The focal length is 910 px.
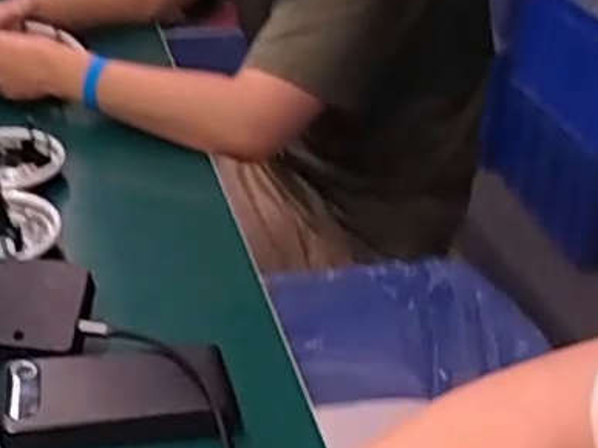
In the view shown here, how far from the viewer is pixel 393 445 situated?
42.2cm

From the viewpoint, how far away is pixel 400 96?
3.512 ft

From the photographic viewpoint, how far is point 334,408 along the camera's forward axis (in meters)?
1.16

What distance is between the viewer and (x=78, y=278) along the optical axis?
66.5 centimetres

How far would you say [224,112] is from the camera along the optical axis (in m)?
0.99

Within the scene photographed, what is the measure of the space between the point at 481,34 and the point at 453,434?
0.77 metres

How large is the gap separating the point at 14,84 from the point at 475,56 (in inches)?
21.82

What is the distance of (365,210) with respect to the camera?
1.19 metres

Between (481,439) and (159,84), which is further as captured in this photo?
(159,84)

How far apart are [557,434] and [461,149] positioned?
0.81 m

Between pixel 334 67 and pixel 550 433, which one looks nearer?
pixel 550 433

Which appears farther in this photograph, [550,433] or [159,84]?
[159,84]

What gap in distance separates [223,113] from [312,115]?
0.345 feet

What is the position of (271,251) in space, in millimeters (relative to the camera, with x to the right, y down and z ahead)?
(-39, 34, 1182)

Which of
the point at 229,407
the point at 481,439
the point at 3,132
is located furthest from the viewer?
the point at 3,132

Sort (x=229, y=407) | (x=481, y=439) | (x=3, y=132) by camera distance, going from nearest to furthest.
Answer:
1. (x=481, y=439)
2. (x=229, y=407)
3. (x=3, y=132)

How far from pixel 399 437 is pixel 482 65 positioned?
764 millimetres

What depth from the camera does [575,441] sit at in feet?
1.38

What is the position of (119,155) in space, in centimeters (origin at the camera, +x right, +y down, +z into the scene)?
(-20.1, -7.7, 99.4)

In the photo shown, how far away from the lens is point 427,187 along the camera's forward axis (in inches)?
48.65

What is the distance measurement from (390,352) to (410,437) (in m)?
0.71

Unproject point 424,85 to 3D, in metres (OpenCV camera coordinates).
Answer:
(0.143, -0.163, 1.081)

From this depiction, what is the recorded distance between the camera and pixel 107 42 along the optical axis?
4.540 ft
